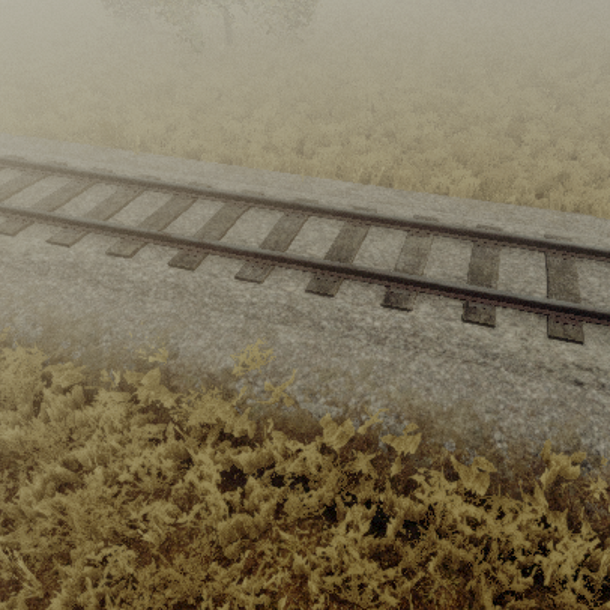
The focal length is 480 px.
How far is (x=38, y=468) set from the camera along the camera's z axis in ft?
18.6

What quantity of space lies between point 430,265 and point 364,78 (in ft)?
35.8

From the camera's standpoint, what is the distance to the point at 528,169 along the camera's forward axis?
10.7m

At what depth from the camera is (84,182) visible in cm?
955

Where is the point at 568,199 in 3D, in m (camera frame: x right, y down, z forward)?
(5.25, -2.10, 9.06)

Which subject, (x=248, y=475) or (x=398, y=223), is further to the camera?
(x=398, y=223)

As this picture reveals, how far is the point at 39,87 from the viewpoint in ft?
49.6

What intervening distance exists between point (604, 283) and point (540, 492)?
355cm

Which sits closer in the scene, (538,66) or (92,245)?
(92,245)

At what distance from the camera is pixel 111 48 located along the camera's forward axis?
1862 centimetres

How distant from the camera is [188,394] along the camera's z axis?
5.99m

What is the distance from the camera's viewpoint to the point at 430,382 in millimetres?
5552

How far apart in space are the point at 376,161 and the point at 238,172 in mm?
3061

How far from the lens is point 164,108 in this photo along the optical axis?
44.9ft

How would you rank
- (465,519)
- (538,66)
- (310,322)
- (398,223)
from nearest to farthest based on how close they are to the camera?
1. (465,519)
2. (310,322)
3. (398,223)
4. (538,66)

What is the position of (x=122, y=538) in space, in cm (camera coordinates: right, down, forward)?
(-173, 225, 482)

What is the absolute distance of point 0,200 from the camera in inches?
361

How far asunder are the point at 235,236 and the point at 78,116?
786 cm

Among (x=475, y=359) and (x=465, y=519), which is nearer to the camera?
(x=465, y=519)

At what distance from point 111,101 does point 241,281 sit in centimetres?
1037

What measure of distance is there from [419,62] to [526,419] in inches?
632

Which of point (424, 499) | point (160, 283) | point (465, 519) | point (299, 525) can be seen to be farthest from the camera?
point (160, 283)

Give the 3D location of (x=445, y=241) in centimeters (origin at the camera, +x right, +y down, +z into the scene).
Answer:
(230, -103, 758)
